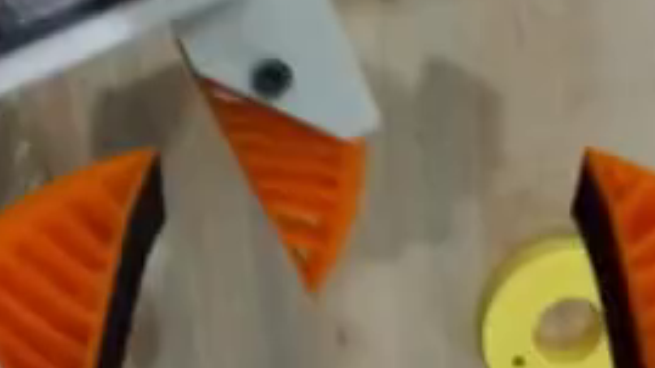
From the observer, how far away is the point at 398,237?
0.439 m

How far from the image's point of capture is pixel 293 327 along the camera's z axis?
1.463 feet

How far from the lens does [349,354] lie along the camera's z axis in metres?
0.453

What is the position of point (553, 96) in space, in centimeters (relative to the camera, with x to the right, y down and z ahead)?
(11.0, -4.3, 42.8)

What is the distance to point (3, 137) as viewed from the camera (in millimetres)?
406

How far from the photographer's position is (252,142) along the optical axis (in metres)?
0.252

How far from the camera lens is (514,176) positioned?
1.433ft

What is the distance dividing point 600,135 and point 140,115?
0.222 metres

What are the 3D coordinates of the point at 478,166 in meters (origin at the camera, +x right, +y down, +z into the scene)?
(0.074, -0.008, 0.434)

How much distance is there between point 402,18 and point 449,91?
4.2 cm

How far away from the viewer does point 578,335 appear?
1.515ft

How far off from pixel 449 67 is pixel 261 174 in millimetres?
188

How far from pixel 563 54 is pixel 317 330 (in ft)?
0.594

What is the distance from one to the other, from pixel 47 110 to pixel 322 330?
6.66 inches

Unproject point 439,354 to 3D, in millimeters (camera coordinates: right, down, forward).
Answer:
(58, 87, 458)

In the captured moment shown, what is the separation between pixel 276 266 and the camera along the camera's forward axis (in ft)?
1.431

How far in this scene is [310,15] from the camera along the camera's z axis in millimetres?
230
